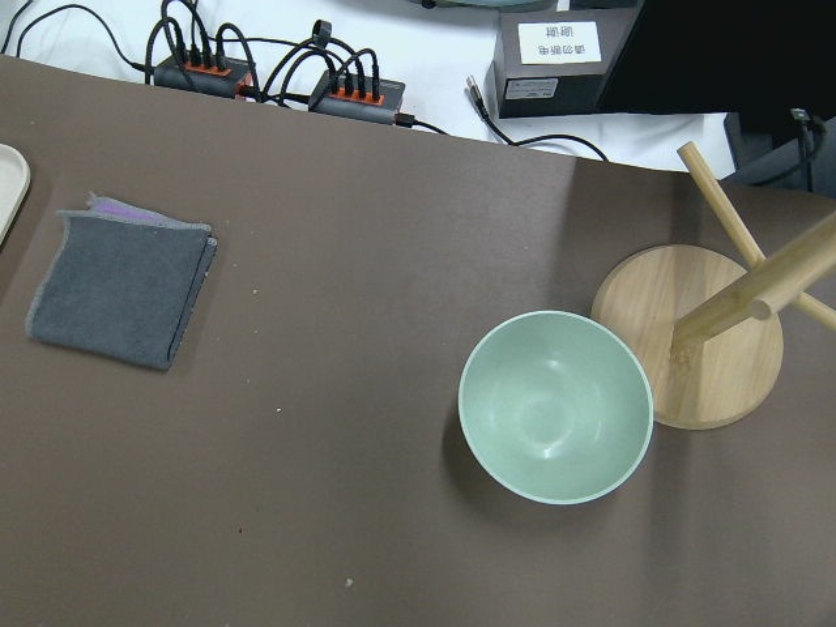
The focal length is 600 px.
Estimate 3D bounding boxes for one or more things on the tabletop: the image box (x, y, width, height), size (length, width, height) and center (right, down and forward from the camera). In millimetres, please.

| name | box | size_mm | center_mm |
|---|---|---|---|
| light green bowl | [458, 311, 195, 193] | [131, 131, 52] | [97, 70, 448] |

